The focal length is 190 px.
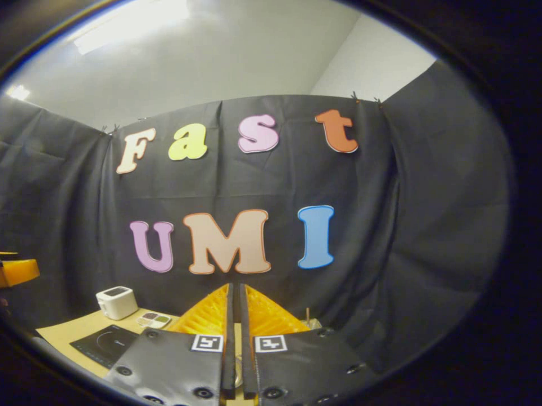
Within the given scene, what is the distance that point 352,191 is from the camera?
81.5 cm

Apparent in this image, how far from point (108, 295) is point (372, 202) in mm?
1438

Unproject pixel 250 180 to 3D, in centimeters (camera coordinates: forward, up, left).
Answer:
(80.0, 11.6, 9.0)

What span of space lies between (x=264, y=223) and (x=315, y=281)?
1.313ft

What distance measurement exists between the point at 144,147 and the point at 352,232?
1223 mm

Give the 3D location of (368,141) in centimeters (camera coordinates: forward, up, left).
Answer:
(84.9, 38.3, -56.0)

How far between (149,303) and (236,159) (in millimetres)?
1027

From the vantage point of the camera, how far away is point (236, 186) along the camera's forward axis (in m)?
0.793

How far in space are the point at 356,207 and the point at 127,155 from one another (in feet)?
4.345

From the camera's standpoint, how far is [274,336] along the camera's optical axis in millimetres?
65

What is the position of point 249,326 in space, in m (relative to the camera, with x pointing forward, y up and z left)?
(0.079, -0.078, 0.008)

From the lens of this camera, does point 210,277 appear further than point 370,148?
No

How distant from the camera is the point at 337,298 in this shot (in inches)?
29.44

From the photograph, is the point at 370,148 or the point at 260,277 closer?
the point at 260,277

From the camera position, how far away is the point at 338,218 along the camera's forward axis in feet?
2.613

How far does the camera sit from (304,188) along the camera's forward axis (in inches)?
31.68

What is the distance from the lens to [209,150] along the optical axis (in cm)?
80.4

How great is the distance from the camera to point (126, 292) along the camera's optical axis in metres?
0.609

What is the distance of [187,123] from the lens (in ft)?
2.713

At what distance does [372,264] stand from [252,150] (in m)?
0.886

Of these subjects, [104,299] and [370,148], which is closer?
[104,299]
